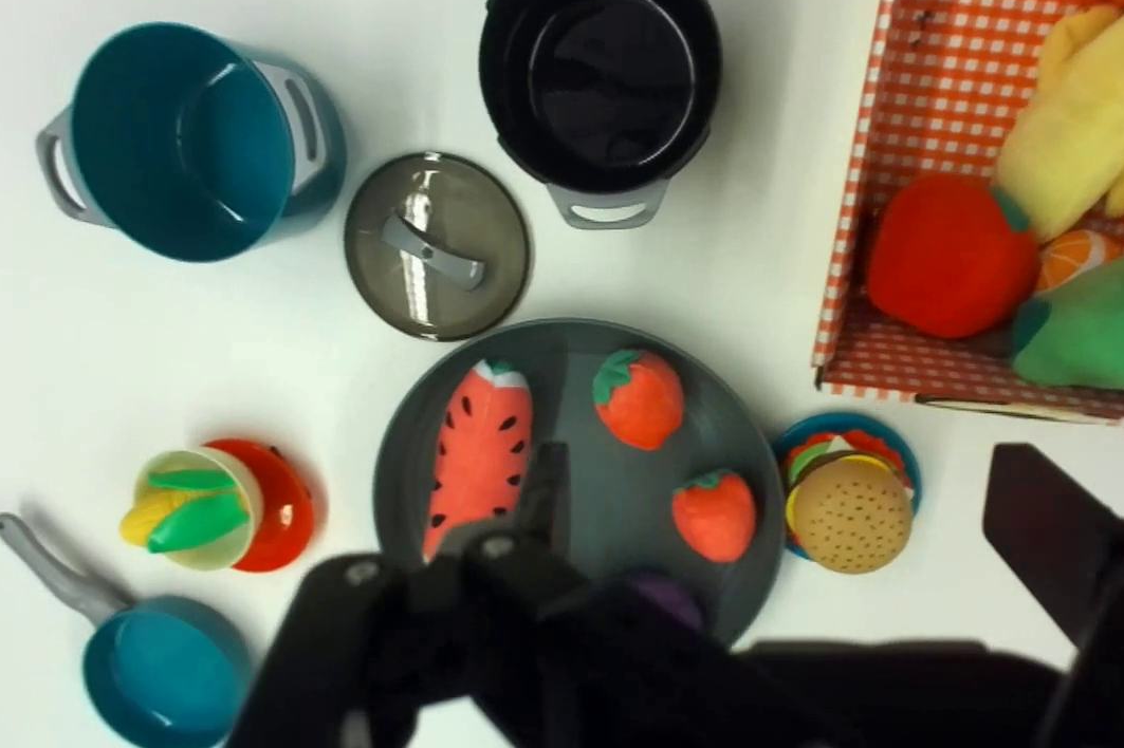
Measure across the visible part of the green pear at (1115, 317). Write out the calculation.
Physical size: about 5.8 cm
Opposite edges: (1115, 260), (1115, 390)
Apparent size = 390 - 260 = 130 px
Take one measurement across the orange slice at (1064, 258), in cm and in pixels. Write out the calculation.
Physical size: about 3.4 cm
Opposite edges: (1041, 271), (1105, 237)
Apparent size = sqrt((1105 - 1041)^2 + (271 - 237)^2) = 72 px
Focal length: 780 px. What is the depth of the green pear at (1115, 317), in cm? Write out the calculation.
Depth = focal length * physical size / apparent size = 780 * 5.8 / 130 = 34.8 cm
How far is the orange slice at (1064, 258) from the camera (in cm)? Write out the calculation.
Depth = focal length * physical size / apparent size = 780 * 3.4 / 72 = 36.8 cm
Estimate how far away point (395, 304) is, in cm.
47.0
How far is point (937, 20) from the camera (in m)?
0.405
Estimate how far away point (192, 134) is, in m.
0.453
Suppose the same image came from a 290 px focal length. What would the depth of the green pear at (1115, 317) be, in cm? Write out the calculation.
Depth = focal length * physical size / apparent size = 290 * 5.8 / 130 = 12.9 cm
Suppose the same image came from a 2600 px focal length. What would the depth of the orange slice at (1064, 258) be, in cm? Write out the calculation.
Depth = focal length * physical size / apparent size = 2600 * 3.4 / 72 = 122.8 cm
